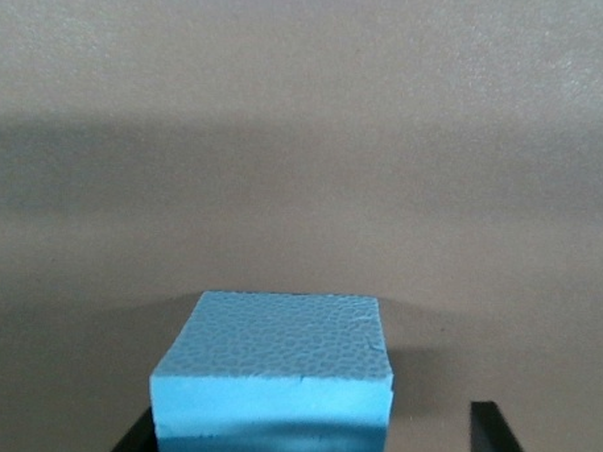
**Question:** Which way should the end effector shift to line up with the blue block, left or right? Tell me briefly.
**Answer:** The blue block lies to the gripper's left.

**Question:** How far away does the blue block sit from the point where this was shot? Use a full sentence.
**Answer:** Measured from the camera, the blue block is 4.8 inches away.

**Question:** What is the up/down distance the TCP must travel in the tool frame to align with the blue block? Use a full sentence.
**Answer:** The gripper's vertical error to the blue block, expressed in its own frame, is 1.0 inches up.

